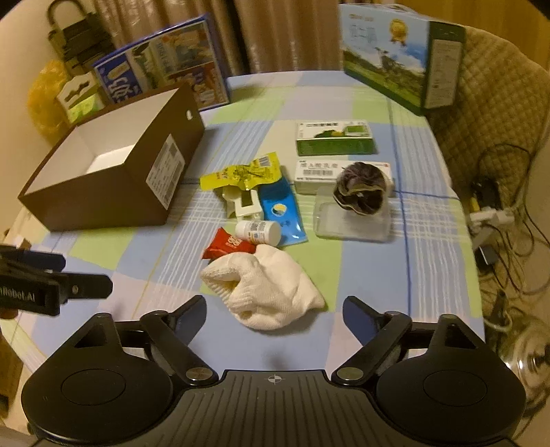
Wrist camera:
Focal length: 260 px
Width-wise, the white sock comes in at 8 centimetres.
